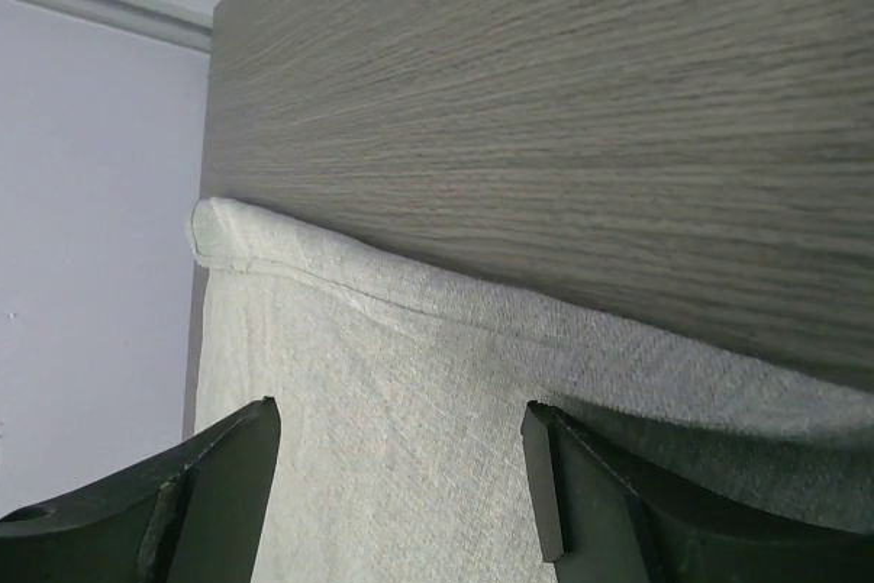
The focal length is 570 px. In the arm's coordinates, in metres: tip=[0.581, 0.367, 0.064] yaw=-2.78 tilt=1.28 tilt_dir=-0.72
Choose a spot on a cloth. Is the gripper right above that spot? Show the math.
Cloth: at (402, 579)
Spot straight below the gripper: (495, 417)
Error right in the picture ≈ -0.061 m
Error up in the picture ≈ -0.060 m
Picture right, in the arm's axes = (cos(yaw), sin(yaw)) = (cos(-2.78), sin(-2.78)) = (-0.935, -0.354)
Picture up, in the arm's axes = (-sin(yaw), cos(yaw)) = (0.354, -0.935)
Move = error right × picture right + error up × picture up = -0.061 × (-0.935, -0.354) + (-0.060) × (0.354, -0.935) = (0.036, 0.078) m
Target = tip + move = (0.581, 0.367) + (0.036, 0.078) = (0.617, 0.445) m
Distance to move = √(0.036² + 0.078²) = 0.086 m
Lined up (within 0.02 m)? 0.086 ≥ 0.02, so no
